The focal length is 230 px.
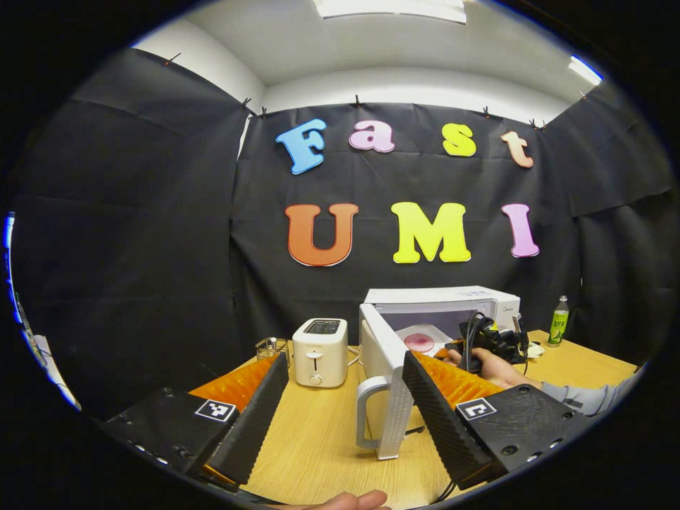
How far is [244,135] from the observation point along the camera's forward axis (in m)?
0.998

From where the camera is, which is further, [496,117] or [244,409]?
[496,117]

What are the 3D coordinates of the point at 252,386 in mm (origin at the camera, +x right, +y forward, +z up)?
(-48, 95, -79)

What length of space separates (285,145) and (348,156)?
331 mm

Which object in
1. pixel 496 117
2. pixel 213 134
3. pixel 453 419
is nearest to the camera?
pixel 453 419

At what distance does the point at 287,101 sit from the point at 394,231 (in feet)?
3.673

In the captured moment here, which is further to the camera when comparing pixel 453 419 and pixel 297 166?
pixel 297 166

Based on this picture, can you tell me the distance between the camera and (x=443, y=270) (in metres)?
0.866

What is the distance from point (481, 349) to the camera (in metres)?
0.284

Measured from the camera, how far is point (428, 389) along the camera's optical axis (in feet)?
0.310

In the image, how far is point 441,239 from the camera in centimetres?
88.7

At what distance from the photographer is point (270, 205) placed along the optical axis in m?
0.961

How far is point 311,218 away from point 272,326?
1.816ft

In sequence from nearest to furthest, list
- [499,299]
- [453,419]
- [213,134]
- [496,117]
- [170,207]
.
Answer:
1. [453,419]
2. [499,299]
3. [170,207]
4. [213,134]
5. [496,117]

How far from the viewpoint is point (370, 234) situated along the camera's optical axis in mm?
919

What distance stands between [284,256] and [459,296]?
68.5 centimetres

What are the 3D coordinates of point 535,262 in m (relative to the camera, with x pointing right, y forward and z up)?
(0.935, 0.784, -0.034)

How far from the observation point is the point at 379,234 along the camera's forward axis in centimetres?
91.7

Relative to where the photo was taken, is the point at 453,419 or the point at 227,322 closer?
the point at 453,419

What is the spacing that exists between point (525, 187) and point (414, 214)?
2.223ft

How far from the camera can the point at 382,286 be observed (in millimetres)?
885

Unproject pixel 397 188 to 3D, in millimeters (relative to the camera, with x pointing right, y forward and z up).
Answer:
(249, 939, 334)

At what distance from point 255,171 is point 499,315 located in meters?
1.153
